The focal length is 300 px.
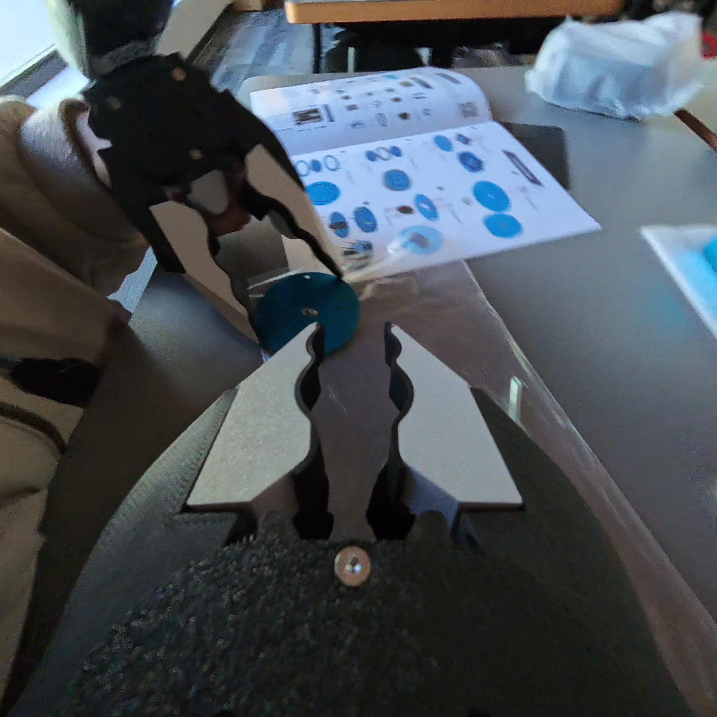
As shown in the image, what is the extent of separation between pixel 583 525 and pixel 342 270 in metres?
0.214

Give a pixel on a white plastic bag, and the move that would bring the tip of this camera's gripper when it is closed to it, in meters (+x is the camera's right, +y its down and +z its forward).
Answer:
(620, 58), offset (0.302, -0.329, 0.193)

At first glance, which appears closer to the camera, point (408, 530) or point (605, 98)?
point (408, 530)

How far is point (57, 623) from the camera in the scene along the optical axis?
144 millimetres

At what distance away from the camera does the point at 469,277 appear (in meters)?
0.251

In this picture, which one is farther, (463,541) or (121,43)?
(121,43)

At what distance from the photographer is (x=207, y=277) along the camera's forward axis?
0.633 feet

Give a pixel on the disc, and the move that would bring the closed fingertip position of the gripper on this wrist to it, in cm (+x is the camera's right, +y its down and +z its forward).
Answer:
(295,310), offset (-4.8, -2.1, 7.8)

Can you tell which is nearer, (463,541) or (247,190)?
(463,541)

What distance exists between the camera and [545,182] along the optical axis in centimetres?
31.3

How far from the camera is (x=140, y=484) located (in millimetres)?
66

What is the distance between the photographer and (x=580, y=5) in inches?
26.35

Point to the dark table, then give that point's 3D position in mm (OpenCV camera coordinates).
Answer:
[601,310], at (186, -36, 230)

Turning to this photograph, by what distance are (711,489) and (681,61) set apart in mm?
467

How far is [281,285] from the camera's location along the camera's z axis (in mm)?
241

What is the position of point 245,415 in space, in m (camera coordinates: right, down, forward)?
(-0.032, 0.016, 0.084)

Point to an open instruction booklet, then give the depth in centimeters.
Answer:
(427, 174), 32.4 centimeters

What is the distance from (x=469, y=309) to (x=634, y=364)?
0.115 metres

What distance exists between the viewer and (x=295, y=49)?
2727 mm

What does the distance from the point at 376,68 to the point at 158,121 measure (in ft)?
4.272

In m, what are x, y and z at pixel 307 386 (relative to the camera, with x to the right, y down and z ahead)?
(-0.017, 0.009, 0.100)
